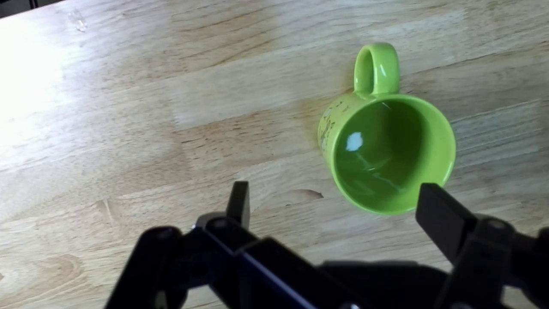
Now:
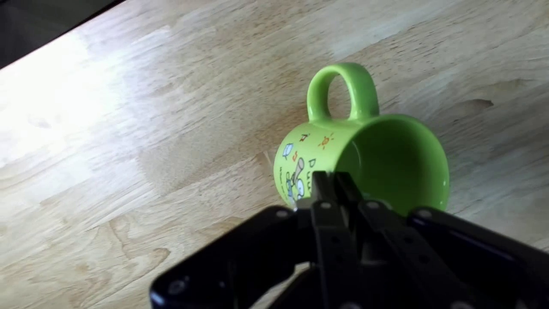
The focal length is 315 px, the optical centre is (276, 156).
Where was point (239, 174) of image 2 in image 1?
[78, 216]
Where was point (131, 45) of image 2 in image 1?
out of view
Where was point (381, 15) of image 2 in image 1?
[227, 96]
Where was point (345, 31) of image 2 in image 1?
[191, 103]
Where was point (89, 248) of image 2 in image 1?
out of view
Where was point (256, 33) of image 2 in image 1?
[104, 87]
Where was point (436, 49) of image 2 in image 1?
[276, 138]
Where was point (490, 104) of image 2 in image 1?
[321, 196]
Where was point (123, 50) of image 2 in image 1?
out of view
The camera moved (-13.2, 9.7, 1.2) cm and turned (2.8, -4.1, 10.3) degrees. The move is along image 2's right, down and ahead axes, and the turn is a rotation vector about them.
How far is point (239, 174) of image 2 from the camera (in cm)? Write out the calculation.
Match in image 1: (78, 216)
Lens distortion: small
With the camera's turn undone = (78, 216) rotated by (-2.8, 4.1, -10.3) degrees = (120, 261)
Disparity in x = 120 - 239 = -119 px
Pixels from centre = 120 - 276 = -156 px
Depth = (focal length · move right - pixels from centre · move ahead) / disparity = (315 · (-13.2) - (-156) · 1.2) / (-119) = (-4158 - (-187.2)) / (-119) = -3970.8 / (-119) = 33.4 cm
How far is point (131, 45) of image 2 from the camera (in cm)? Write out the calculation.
Match in image 1: out of view, so can't triangulate
Depth by eye ≈ 31.4 cm
